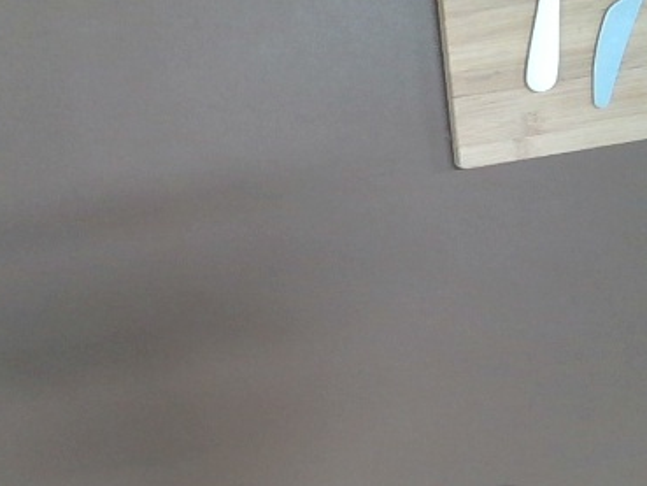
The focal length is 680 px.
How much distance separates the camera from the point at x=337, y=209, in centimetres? 55.7 cm.
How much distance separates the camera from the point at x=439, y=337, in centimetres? 58.5 cm.
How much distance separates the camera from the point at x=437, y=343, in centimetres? 58.6 cm.
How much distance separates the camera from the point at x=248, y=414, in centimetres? 59.0 cm.
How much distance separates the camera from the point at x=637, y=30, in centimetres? 52.8 cm.
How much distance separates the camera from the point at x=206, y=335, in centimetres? 57.2 cm.
